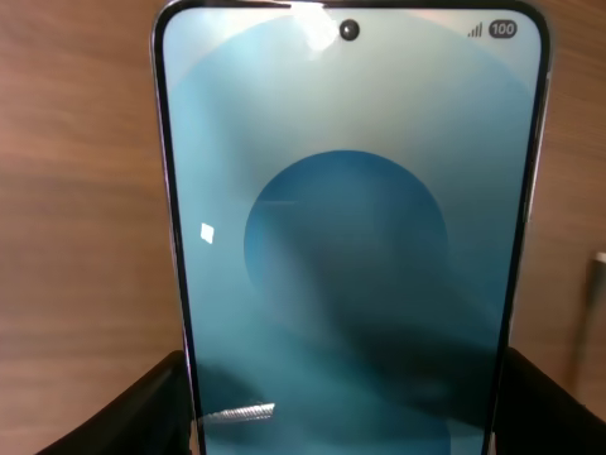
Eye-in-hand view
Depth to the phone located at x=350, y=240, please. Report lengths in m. 0.081 meters
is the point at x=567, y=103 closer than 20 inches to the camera yes
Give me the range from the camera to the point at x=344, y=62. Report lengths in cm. 7.2 centimeters
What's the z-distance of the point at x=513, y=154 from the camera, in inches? 2.9 inches
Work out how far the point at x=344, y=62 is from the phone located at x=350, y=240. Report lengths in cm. 3.3 centimeters
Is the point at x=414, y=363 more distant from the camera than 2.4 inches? yes
